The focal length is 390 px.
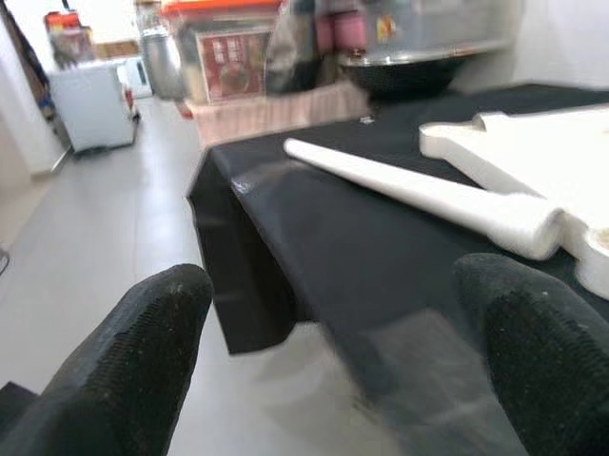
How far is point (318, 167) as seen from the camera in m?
0.585

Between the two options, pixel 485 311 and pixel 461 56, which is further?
pixel 461 56

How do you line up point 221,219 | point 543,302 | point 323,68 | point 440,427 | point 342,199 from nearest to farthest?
point 543,302
point 440,427
point 342,199
point 221,219
point 323,68

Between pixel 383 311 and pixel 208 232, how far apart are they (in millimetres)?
593

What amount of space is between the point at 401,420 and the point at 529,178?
0.280m

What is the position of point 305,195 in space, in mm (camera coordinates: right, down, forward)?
(-3, -45, 513)

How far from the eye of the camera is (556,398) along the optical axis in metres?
0.065

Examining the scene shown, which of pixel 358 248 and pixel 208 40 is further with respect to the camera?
pixel 208 40

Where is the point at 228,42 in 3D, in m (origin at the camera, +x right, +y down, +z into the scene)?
(-0.219, -0.515, 1.061)

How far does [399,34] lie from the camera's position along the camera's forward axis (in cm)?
92.6

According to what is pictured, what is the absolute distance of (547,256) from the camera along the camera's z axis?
0.310m

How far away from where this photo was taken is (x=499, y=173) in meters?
0.414

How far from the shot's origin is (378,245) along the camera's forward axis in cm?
39.5

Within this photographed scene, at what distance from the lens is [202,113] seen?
3.569 ft

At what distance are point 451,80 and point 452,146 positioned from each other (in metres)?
0.536

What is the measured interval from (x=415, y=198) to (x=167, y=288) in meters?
0.346

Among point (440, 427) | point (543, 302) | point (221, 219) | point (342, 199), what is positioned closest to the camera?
point (543, 302)

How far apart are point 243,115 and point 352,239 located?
0.824 m

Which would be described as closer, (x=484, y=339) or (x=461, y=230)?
(x=484, y=339)

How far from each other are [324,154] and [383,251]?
19.5cm

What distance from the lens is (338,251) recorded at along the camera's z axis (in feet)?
1.289

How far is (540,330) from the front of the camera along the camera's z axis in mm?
70

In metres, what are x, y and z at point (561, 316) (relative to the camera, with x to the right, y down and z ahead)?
(0.045, 0.016, 0.068)
